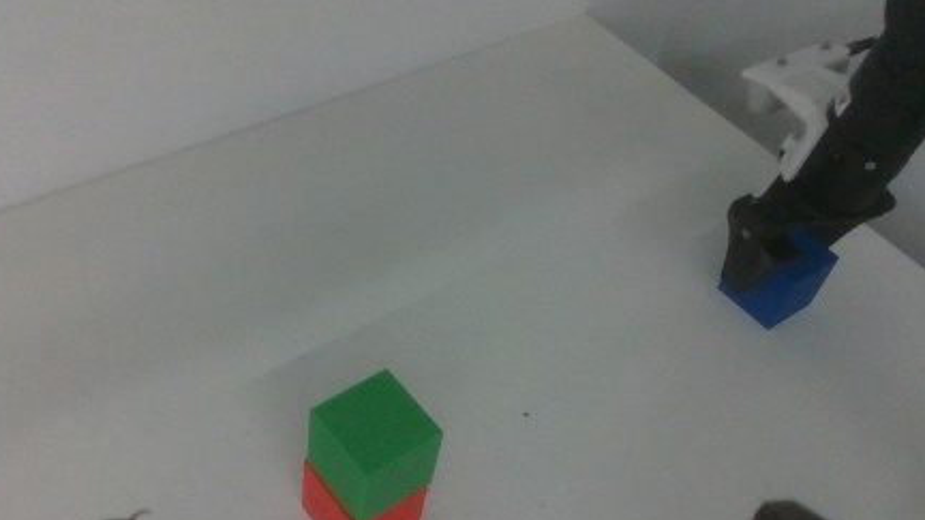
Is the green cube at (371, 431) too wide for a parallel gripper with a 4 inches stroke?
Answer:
no
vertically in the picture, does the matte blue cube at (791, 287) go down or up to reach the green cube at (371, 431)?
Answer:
down
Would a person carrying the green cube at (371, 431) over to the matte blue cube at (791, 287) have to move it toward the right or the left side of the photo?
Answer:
right
